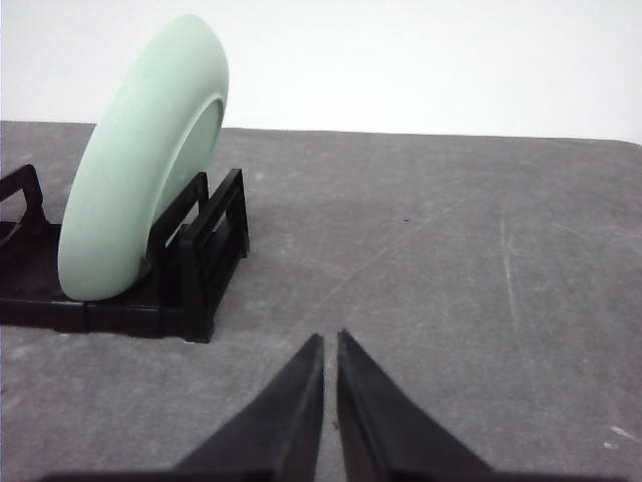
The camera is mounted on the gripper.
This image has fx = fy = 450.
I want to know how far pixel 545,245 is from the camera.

about 41.1 cm

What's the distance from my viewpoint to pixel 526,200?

about 49.0 cm

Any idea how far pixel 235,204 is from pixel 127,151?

about 13.7 cm

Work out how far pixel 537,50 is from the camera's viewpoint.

about 62.0 cm

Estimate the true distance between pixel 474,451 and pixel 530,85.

about 56.2 cm

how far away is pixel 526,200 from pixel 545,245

about 9.4 cm

